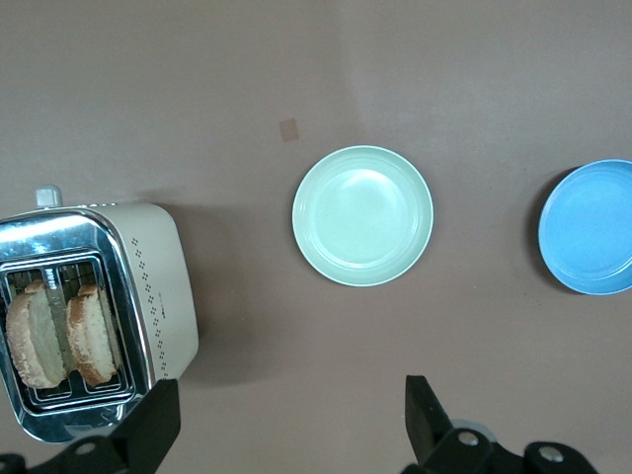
The depth of the spot at (77, 378) is 402 millimetres.
A straight line from the spot at (222, 92) to the spot at (81, 316) would be 345 millimetres long.
The picture puts the spot at (363, 72) at a depth of 537 millimetres.
Along the depth axis, the spot at (557, 404) lies beyond the spot at (99, 35) by 90 millimetres.
The distance between the lens and the spot at (222, 92) is 536 millimetres.
Seen from the camera, of the spot at (338, 236) and the spot at (81, 316) the further one is the spot at (338, 236).
